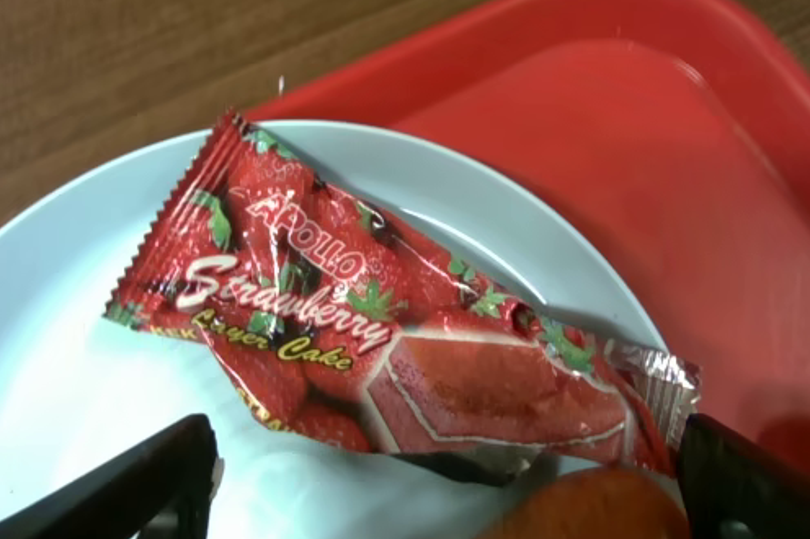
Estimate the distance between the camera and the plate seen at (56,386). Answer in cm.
12.8

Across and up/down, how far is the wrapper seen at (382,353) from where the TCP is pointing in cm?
left: 1.3, up: 0.5

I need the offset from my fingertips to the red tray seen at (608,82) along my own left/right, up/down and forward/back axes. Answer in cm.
right: 4.7, up: 4.9, forward: 9.3

